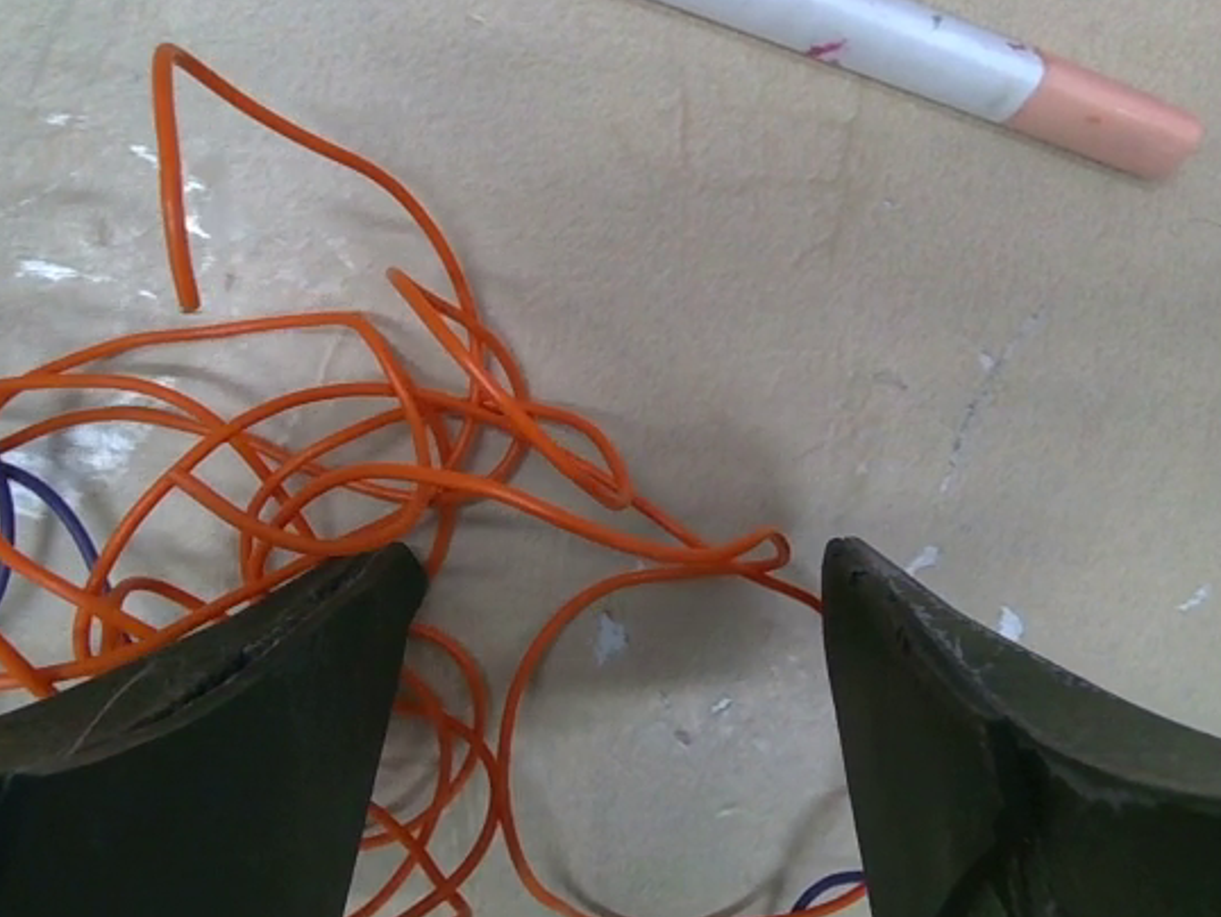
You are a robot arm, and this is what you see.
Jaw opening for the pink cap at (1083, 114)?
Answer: 1.2 cm
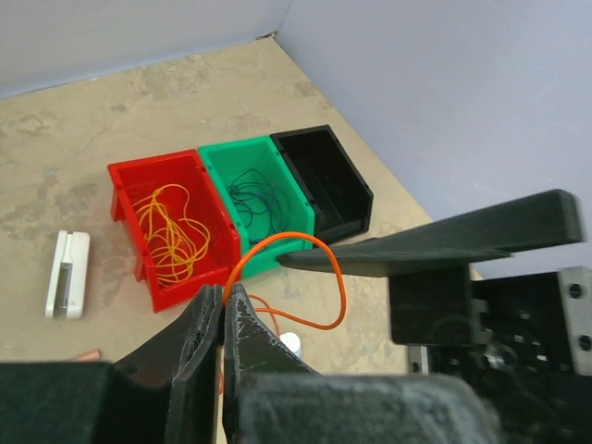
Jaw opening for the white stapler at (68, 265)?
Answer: 3.8 cm
